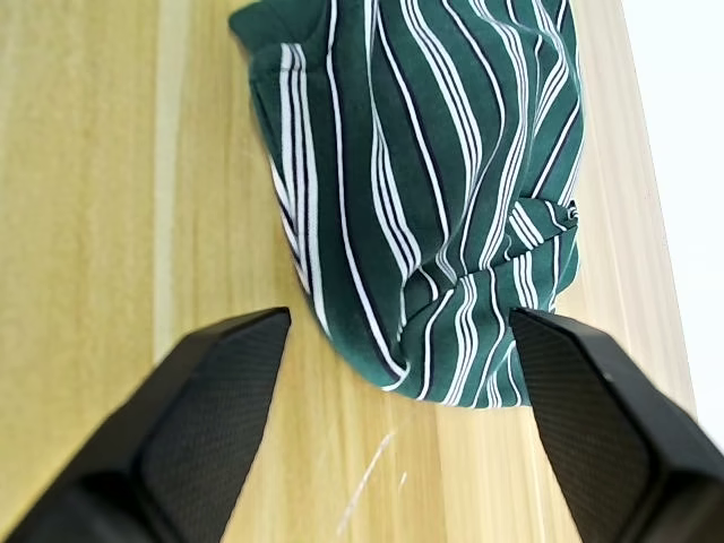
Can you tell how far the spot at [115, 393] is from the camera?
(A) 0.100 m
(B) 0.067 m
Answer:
(A) 0.100 m
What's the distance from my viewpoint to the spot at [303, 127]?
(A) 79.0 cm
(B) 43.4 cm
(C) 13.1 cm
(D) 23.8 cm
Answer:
(C) 13.1 cm
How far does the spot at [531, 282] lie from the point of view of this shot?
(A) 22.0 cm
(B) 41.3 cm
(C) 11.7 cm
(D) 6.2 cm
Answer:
(A) 22.0 cm
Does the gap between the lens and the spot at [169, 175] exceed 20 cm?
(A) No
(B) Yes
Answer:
(A) No
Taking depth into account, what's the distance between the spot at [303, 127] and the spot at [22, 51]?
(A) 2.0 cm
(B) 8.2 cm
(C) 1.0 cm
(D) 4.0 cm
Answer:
(B) 8.2 cm
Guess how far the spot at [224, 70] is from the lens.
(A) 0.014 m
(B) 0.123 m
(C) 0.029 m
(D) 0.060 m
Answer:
(B) 0.123 m
